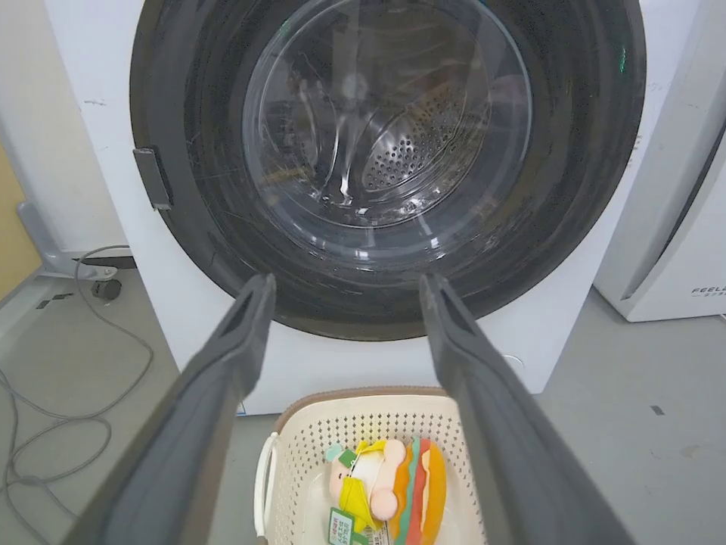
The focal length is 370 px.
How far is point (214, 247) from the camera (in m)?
0.414
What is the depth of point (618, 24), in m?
0.302
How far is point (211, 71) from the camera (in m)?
0.337
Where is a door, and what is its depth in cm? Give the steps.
Position in the image: (585, 174)
Edges: (159, 170), (622, 170)
Size in pixels = 622 - 159 = 463 px
True size: about 46.9 cm
Depth = focal length * true size / size in pixels = 370 * 46.9 / 463 = 37.5 cm
